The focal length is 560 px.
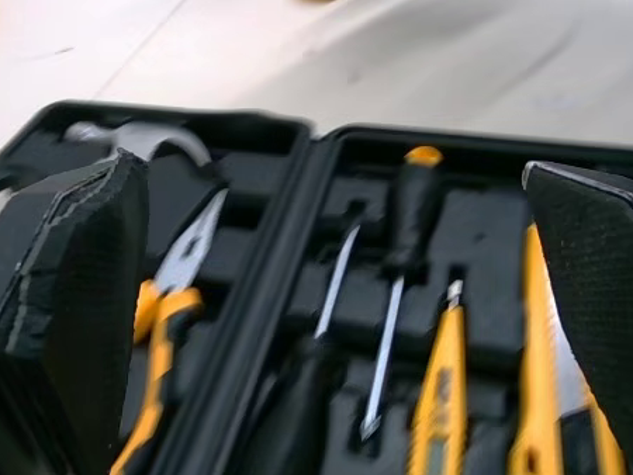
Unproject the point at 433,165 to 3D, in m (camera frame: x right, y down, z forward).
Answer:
(0.060, -0.037, 0.282)

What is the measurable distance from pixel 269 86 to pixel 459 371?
257 millimetres

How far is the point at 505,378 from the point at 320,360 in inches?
2.83

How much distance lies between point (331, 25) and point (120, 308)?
40.8cm

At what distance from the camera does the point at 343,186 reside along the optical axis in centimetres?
28.0

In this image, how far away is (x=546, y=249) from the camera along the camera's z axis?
0.309 ft

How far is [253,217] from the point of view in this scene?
27.5cm

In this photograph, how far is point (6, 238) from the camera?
0.201 feet

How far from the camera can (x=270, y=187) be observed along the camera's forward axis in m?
0.28

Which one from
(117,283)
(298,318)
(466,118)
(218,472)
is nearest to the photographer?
(117,283)

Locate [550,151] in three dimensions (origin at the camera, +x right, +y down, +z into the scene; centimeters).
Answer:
(11.6, -4.3, 27.5)

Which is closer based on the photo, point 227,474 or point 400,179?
point 227,474

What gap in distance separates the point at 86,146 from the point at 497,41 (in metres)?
0.30

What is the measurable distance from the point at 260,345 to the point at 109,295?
14.8cm

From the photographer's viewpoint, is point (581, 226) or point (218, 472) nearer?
point (581, 226)

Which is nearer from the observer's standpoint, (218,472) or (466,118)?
(218,472)

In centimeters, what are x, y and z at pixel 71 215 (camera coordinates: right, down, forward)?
(-2.9, -0.3, 6.5)

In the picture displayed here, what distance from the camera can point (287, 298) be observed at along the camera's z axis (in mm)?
233

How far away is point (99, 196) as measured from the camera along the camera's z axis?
2.86 inches

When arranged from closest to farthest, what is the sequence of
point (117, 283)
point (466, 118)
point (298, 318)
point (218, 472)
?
point (117, 283)
point (218, 472)
point (298, 318)
point (466, 118)

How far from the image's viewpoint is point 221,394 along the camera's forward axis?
0.20m

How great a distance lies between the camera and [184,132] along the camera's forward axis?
1.017ft

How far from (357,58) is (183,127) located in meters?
0.16
